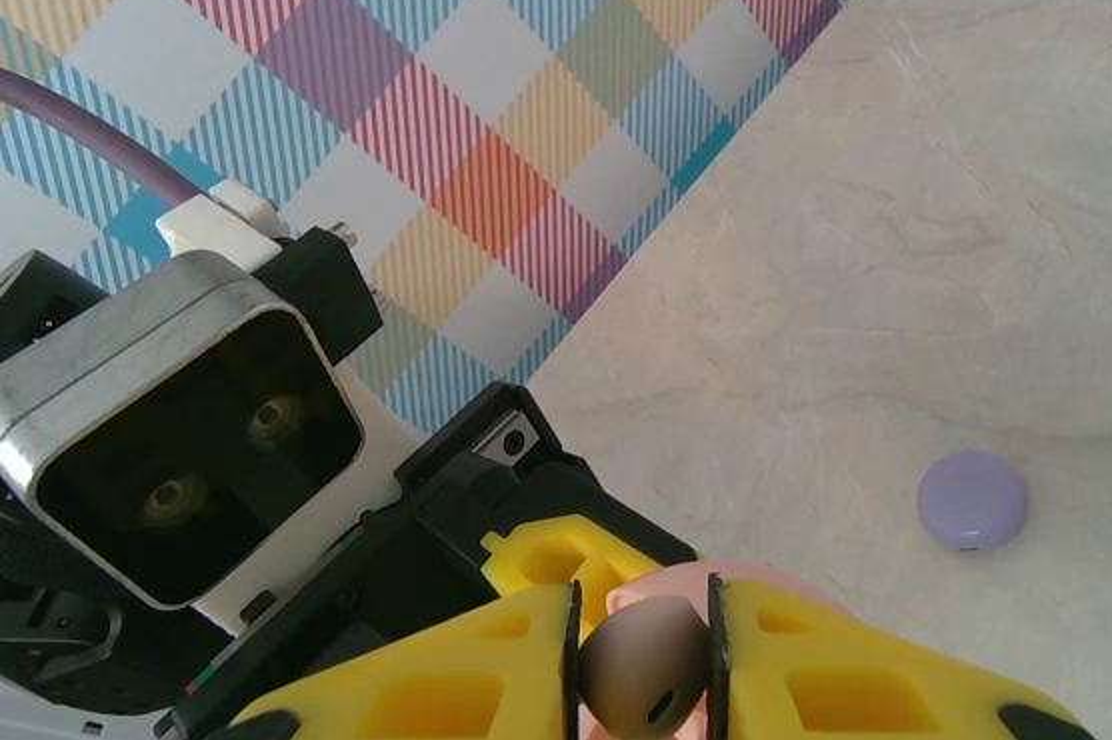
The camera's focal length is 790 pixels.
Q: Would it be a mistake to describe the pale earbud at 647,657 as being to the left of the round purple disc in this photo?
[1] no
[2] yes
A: 1
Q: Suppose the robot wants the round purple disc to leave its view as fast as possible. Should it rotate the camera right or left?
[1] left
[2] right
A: 1
